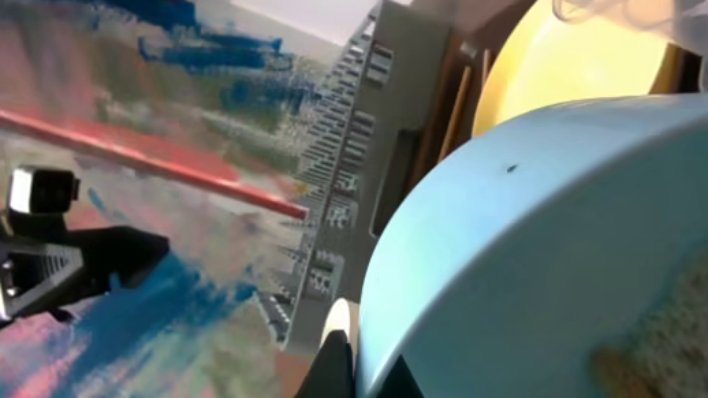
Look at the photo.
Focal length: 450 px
Of point (660,44) and point (701,287), the camera is farther from point (660,44).
The Euclidean distance from point (253,307) to point (137,357) measures 11 inches.
Point (179,382) has a depth from the camera of 41 inches.
